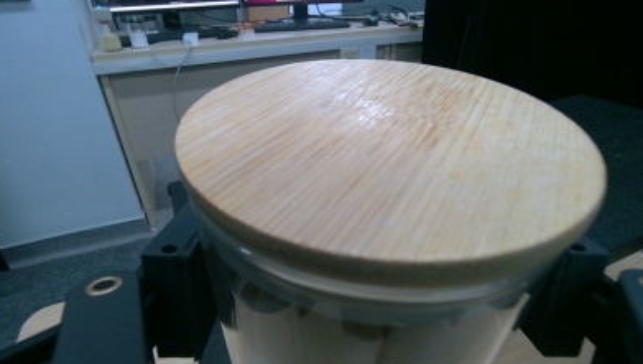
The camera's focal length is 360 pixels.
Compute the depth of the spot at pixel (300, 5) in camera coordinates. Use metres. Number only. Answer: 1.65
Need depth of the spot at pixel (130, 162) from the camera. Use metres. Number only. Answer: 1.39
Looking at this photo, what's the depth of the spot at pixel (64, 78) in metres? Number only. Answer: 1.18
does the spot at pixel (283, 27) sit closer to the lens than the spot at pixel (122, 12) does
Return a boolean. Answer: False
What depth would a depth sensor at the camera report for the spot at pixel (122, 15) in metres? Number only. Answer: 1.34
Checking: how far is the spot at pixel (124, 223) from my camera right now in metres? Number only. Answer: 1.48
